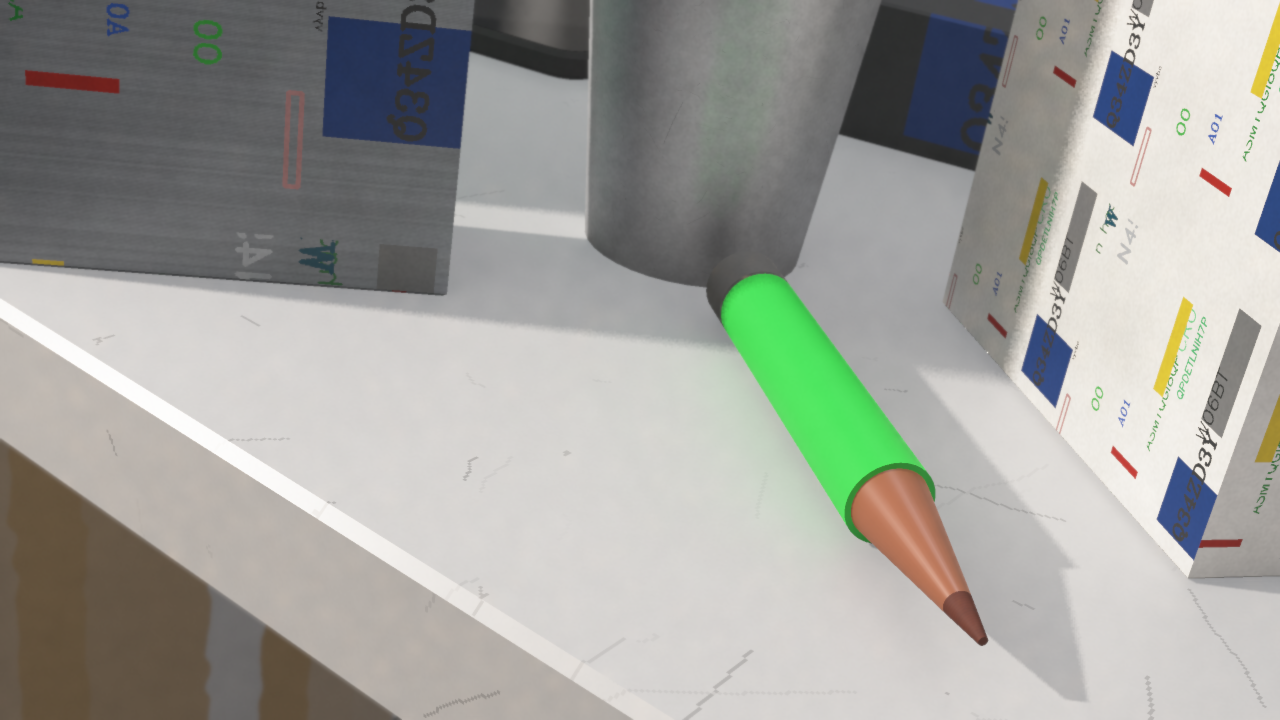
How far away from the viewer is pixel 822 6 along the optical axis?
0.302 m

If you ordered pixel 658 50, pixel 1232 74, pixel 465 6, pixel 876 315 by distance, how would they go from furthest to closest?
pixel 876 315 → pixel 658 50 → pixel 465 6 → pixel 1232 74

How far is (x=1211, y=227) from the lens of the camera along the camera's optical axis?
9.87 inches

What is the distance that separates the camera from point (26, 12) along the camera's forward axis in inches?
10.83

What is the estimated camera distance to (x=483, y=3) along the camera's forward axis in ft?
1.553

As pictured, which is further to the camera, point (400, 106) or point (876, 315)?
point (876, 315)

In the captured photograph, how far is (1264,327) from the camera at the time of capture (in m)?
0.238

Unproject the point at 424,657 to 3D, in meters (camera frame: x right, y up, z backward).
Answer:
(-0.032, -0.044, -0.234)

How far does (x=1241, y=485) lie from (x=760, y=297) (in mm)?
92

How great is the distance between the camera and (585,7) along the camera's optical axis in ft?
1.593

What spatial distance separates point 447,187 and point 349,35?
0.034m

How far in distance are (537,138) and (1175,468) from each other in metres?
0.195

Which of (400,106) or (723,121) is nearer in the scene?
(400,106)

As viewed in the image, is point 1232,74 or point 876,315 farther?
point 876,315

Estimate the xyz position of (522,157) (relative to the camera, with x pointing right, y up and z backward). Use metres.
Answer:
(-0.029, 0.049, -0.386)

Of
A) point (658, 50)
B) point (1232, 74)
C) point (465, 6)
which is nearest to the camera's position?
point (1232, 74)

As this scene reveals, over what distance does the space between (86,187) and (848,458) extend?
0.148 meters

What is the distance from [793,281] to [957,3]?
0.128 m

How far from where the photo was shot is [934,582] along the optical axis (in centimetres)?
22.9

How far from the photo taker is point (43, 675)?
3.701 feet

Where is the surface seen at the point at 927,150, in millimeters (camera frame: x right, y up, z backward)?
(77, 56, -427)

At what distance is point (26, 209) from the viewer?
0.292 m

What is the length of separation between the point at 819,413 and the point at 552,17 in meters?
0.242
